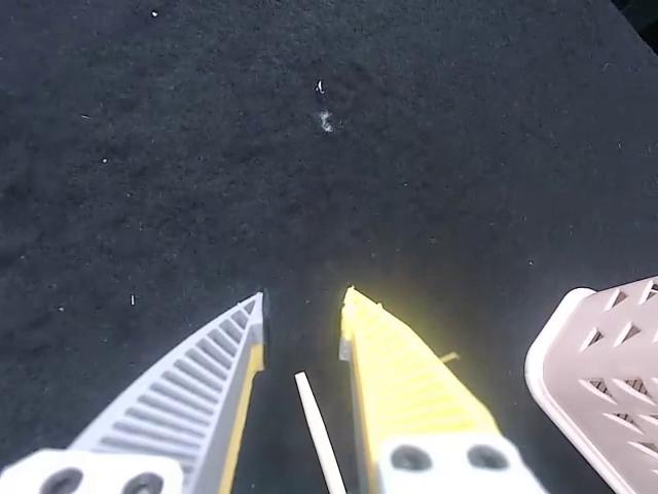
<question>Which of the two, pixel column 464, row 171 or pixel column 129, row 230, is further from the camera?</question>
<answer>Pixel column 464, row 171.</answer>
<question>farther from camera: pixel column 577, row 177 than pixel column 207, row 128? (yes/no)</question>
<answer>Yes.</answer>
<question>Depth ordering question: pixel column 170, row 278 in front of pixel column 544, row 172 relative to the camera? (yes/no)</question>
<answer>Yes.</answer>
<question>Could you estimate how far the single chopstick seen at column 313, row 422 is from the camera? Roughly is fine.</question>
<answer>178 mm.</answer>
<question>What's the depth of pixel column 116, row 26 in this frame? Roughly is fine.</question>
<answer>202 mm.</answer>
